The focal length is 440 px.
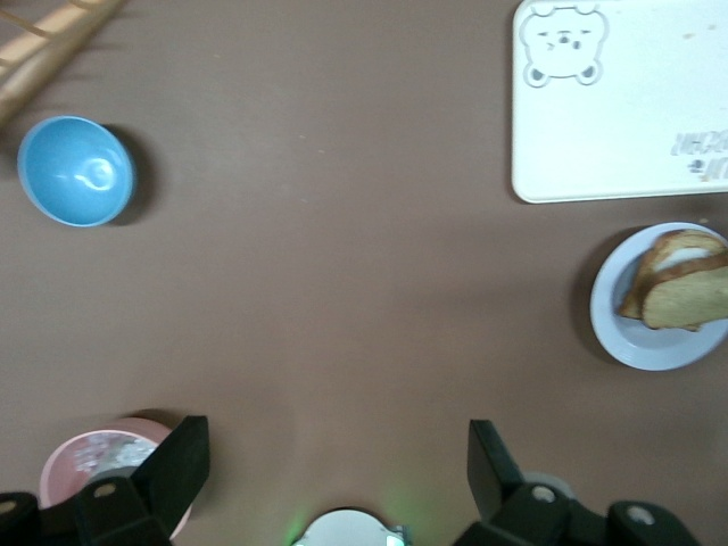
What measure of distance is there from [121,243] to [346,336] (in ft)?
1.137

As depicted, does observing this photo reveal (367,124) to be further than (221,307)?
No

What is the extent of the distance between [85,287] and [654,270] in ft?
2.650

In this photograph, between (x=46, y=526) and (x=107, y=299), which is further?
(x=107, y=299)

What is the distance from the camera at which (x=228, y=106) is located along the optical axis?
58.8cm

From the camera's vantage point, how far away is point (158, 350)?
25.73 inches

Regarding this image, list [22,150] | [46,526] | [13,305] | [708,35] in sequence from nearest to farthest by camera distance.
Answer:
1. [46,526]
2. [22,150]
3. [708,35]
4. [13,305]

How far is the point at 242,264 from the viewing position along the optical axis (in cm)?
63.1

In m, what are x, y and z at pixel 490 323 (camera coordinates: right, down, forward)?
(0.185, 0.068, 0.663)

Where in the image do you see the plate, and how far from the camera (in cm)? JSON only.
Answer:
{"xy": [636, 341], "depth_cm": 65.3}

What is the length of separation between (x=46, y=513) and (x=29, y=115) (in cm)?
66.5

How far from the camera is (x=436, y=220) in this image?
628 mm

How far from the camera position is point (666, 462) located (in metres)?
0.722

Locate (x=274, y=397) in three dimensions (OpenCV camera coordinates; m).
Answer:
(-0.142, 0.183, 0.675)

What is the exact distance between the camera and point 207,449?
0.154m

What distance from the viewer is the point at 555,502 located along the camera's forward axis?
4.01 inches

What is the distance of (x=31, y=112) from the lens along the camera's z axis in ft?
1.908

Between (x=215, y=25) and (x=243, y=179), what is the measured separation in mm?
197
